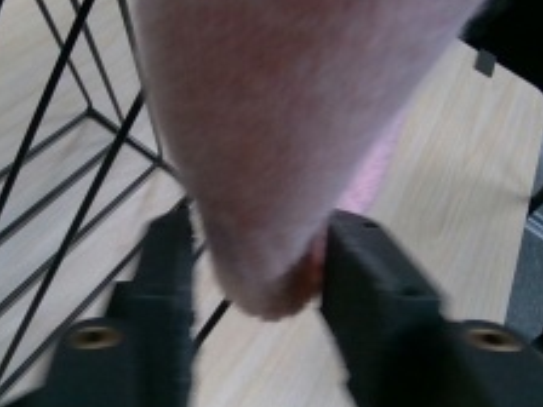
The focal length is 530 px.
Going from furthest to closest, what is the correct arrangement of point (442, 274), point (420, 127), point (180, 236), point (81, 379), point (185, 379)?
1. point (420, 127)
2. point (442, 274)
3. point (180, 236)
4. point (185, 379)
5. point (81, 379)

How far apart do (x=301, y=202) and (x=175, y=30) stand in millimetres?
34

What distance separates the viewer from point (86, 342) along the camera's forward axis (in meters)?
0.067

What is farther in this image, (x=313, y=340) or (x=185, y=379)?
(x=313, y=340)

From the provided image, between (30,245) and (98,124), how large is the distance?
109 mm

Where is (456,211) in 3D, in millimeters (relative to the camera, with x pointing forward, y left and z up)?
(452, -151, -7)

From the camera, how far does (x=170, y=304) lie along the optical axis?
0.078 m

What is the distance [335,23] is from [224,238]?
0.045m

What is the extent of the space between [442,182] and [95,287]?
0.307 meters

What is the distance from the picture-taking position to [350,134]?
0.077 m

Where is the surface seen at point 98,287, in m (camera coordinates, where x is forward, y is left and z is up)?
(0.294, 0.101, -0.048)

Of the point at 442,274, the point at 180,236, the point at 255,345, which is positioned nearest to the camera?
the point at 180,236

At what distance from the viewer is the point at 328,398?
311 millimetres

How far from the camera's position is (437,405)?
0.075 m

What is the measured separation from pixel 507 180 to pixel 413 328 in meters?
0.469

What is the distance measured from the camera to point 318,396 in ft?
1.014

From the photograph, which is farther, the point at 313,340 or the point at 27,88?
the point at 27,88

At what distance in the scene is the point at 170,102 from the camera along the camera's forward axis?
3.04 inches

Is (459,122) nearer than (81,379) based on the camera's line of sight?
No

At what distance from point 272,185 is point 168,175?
0.289 meters

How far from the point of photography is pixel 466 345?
72mm

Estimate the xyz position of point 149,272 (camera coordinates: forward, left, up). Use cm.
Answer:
(8.5, 2.0, -1.1)

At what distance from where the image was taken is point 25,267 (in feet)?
0.940
